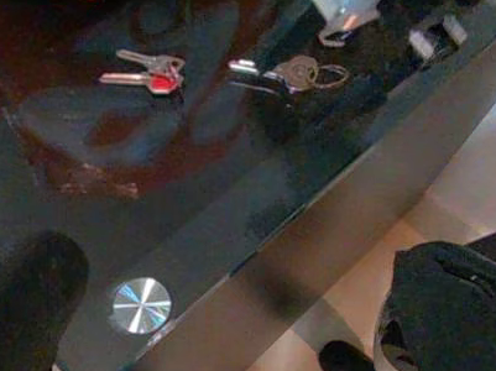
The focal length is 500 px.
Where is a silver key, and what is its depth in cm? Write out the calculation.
Position in the image: (158, 64)
Endpoints: (125, 60), (182, 67)
Apparent size = sqrt((182 - 125)^2 + (67 - 60)^2) = 57 px
Actual size: about 3.6 cm
Depth = focal length * actual size / apparent size = 500 * 3.6 / 57 = 31.6 cm
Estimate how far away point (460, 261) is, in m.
0.085
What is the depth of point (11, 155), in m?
0.283
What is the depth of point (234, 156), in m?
0.276
